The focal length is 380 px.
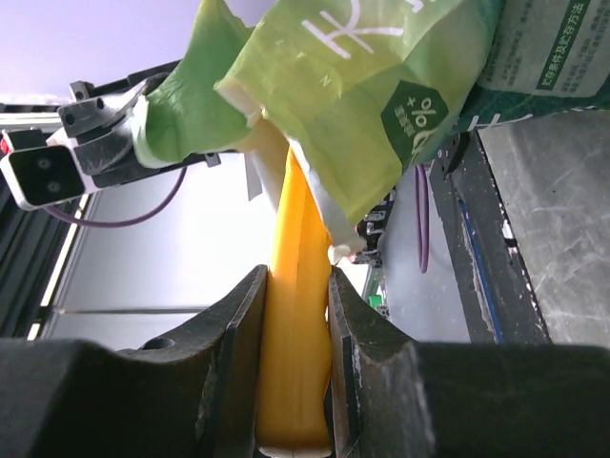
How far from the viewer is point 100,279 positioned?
2945 millimetres

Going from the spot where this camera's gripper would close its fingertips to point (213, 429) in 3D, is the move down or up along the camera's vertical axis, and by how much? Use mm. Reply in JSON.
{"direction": "down", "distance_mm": 18}

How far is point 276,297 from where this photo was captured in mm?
123

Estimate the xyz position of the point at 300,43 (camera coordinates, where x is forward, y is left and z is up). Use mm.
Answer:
(145, 4, 71)

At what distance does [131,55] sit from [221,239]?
2431mm

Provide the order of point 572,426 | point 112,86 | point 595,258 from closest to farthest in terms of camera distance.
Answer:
point 572,426 < point 595,258 < point 112,86

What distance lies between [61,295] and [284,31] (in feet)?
11.09

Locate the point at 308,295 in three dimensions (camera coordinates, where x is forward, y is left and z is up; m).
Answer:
(0.123, 0.001, -0.022)

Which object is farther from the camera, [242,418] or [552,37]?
[552,37]

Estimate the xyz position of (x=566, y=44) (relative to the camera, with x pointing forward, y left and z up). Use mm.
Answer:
(147, -101, 73)

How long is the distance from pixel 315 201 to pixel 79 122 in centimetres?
20.8

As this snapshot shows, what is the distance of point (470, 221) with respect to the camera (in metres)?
0.37

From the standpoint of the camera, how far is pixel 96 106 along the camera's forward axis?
24.8 centimetres

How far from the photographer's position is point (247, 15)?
0.61 m

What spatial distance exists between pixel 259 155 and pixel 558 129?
0.19 m

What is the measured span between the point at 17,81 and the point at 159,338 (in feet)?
3.17

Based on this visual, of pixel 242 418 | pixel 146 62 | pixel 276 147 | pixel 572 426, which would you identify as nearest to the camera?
pixel 572 426

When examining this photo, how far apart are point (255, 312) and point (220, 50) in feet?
0.50

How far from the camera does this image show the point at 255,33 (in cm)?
14.9

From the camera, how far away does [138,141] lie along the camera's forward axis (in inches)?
6.67

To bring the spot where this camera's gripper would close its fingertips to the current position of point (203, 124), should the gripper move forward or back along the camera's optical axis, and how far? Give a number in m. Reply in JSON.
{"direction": "forward", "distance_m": 0.023}

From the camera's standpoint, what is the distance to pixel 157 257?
9.926 feet

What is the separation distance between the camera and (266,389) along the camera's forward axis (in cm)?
10.6

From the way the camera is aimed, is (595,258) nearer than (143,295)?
Yes

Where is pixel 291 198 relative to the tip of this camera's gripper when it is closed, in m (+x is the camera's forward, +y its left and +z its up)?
(0.001, 0.003, 0.030)

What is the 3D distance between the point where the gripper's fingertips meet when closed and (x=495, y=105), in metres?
0.12

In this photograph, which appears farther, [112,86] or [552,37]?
[112,86]
